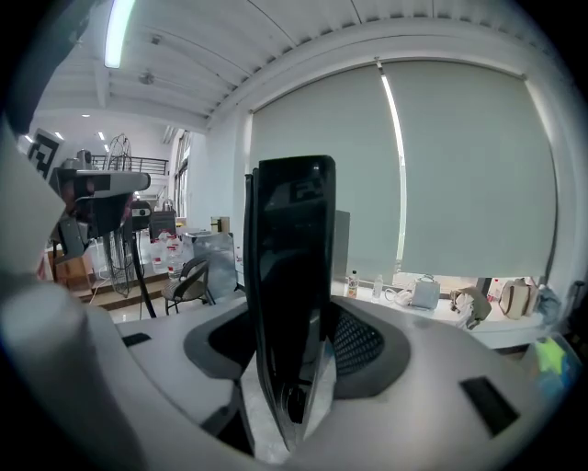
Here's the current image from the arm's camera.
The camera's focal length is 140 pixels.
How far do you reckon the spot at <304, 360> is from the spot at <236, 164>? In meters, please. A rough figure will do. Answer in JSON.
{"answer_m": 2.0}
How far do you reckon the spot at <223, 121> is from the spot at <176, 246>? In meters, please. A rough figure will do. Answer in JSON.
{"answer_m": 2.1}
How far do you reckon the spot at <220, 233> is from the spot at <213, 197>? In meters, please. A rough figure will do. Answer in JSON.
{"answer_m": 0.8}
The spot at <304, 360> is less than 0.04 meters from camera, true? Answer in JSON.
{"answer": false}
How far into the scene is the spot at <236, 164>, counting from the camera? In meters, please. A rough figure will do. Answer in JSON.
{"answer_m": 1.6}
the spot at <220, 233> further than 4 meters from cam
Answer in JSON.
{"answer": false}
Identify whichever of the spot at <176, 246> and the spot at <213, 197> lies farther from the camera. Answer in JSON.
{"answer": "spot at <213, 197>"}
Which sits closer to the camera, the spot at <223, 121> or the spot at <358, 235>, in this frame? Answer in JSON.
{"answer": "spot at <358, 235>"}
